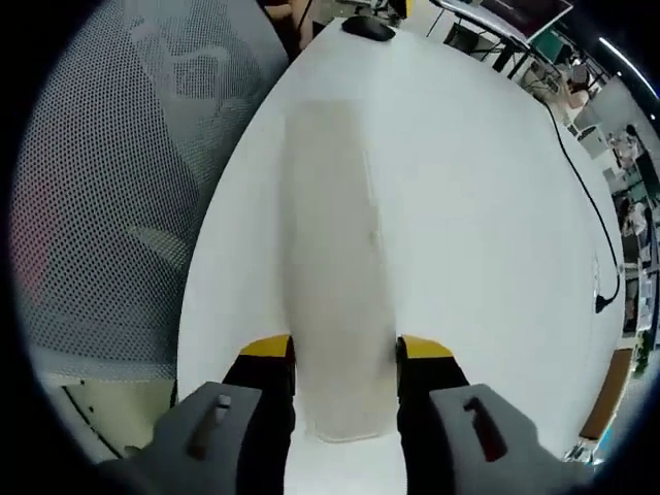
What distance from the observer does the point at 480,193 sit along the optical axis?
173 mm

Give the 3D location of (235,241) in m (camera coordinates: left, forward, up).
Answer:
(0.073, 0.138, -0.001)

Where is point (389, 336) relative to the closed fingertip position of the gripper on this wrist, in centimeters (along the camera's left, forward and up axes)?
(-2.1, 0.5, -0.8)

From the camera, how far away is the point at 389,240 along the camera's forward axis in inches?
5.91

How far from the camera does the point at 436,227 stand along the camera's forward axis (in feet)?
0.517

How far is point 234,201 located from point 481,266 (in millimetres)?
200

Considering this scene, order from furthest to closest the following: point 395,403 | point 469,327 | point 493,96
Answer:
point 493,96
point 469,327
point 395,403

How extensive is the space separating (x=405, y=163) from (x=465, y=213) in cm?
6.7

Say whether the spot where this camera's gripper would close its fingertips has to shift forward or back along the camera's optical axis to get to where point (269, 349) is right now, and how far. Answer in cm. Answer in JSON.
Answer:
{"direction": "back", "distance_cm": 3.9}

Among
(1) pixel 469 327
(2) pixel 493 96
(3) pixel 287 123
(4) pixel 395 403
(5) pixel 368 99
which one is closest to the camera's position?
(4) pixel 395 403

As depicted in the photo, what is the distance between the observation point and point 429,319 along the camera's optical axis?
0.453 feet

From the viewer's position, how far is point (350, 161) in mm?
165

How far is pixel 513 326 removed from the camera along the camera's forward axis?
0.142 m

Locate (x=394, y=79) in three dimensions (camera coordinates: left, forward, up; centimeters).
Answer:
(-6.6, 21.0, 19.9)

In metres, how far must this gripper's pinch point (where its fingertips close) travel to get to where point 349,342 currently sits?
0.012

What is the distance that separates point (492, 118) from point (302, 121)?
0.264m

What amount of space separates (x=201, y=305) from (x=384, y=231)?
0.457ft

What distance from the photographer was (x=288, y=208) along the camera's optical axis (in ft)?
0.488

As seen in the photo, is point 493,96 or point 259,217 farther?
point 493,96

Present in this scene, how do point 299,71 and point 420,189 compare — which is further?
point 299,71

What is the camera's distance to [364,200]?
0.514 ft

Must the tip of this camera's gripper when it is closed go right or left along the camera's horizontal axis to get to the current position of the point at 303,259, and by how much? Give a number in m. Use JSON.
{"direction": "left", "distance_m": 0.036}

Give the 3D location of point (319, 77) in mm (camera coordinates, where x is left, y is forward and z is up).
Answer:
(25, 196, 185)

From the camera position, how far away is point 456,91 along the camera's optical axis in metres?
0.224

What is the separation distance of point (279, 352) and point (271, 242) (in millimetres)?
75

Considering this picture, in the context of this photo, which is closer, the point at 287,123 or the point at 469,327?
the point at 469,327

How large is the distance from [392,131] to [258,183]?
127 mm
